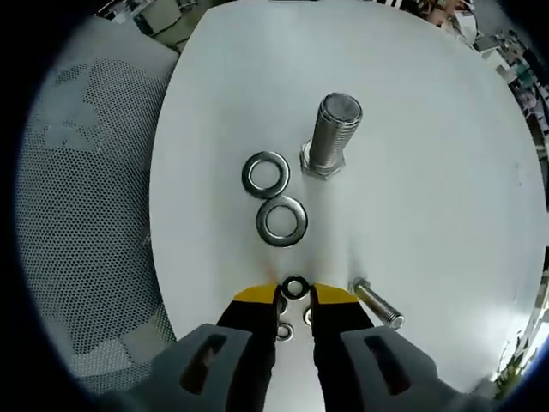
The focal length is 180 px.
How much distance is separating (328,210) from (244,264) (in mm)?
73

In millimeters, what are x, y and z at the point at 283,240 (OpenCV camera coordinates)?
(-4, 25, 126)

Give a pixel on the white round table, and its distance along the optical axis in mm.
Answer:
[411, 171], 130 mm

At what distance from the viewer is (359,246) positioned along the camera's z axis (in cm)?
12.5

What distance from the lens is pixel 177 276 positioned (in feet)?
0.41

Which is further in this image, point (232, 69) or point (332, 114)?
point (232, 69)

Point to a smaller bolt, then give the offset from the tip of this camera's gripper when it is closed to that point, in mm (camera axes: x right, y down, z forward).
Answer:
(375, 302), offset (38, 1, -42)

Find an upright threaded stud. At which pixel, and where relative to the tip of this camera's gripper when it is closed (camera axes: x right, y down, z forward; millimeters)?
(330, 137), offset (8, -87, -47)

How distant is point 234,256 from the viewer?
0.13 m

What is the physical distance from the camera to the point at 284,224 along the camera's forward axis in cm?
12.8

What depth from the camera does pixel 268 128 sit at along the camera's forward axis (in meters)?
0.14

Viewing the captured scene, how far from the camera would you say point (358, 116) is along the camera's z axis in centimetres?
6.5

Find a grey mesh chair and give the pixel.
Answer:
(77, 215)

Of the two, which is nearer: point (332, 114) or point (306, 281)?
point (332, 114)

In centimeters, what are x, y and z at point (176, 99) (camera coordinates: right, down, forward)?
(-12.5, -11.7, 14.6)

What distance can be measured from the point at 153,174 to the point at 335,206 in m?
0.17

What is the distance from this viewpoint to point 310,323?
0.386 feet

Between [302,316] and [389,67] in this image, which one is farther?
[389,67]

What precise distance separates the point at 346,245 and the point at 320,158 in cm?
6.5

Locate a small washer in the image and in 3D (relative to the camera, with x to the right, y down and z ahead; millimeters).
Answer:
(297, 287), at (6, 60, 123)

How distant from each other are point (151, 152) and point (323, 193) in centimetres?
18.9

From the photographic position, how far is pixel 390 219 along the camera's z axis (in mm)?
126
